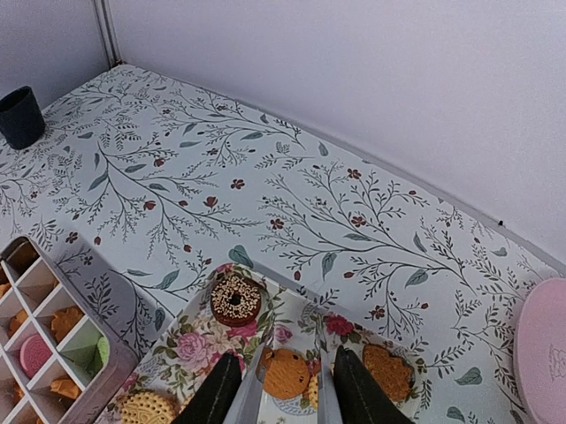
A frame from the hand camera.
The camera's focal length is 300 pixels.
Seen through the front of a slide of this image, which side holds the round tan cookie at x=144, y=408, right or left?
Left
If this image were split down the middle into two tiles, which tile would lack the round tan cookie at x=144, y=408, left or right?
Right
